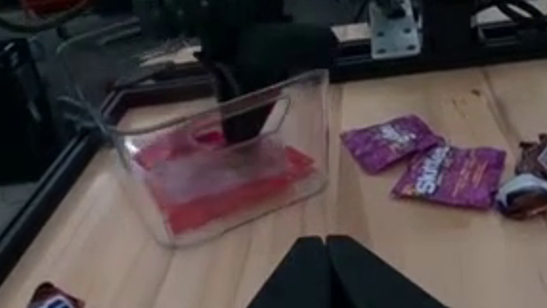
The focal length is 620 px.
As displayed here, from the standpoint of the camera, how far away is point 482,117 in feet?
1.785

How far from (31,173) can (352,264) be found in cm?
253.6

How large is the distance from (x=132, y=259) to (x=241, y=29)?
0.185 meters

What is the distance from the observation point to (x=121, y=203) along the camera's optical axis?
526mm

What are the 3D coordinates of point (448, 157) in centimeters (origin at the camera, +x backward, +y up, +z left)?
(-47.8, -0.3, -13.4)

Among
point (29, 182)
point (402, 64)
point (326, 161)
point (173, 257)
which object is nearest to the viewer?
point (173, 257)

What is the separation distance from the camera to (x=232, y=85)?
18.13 inches

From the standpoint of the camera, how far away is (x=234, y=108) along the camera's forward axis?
1.432 feet

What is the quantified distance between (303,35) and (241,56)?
1.87 inches

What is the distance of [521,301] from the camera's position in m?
0.353

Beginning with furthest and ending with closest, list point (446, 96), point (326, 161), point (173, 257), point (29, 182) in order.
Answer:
point (29, 182)
point (446, 96)
point (326, 161)
point (173, 257)

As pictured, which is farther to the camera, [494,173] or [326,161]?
[326,161]

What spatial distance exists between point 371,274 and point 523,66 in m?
0.588

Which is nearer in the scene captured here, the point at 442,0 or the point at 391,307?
the point at 391,307

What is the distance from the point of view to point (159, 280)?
0.427m

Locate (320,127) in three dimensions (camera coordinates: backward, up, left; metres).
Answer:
(-0.481, 0.021, -0.036)

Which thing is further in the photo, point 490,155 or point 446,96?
point 446,96

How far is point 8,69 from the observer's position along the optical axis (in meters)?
2.244

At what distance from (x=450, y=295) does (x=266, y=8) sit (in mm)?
231

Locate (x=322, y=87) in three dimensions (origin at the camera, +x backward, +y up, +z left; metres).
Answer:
(-0.447, 0.048, -0.035)

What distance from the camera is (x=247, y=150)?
47.5 centimetres

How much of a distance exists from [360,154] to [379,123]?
58mm

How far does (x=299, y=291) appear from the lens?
0.082 meters
